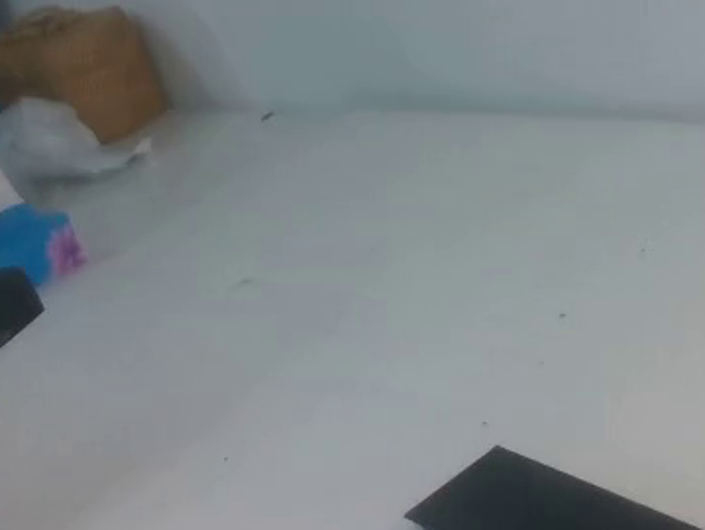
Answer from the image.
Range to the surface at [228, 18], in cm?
around 132.6 centimeters
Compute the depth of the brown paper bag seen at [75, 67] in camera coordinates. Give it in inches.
around 53.9 inches
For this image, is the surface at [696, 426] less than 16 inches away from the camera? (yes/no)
no
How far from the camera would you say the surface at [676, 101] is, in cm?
around 96.2 centimeters
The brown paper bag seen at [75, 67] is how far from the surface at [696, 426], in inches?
around 38.1 inches
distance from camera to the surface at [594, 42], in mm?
around 993 millimeters
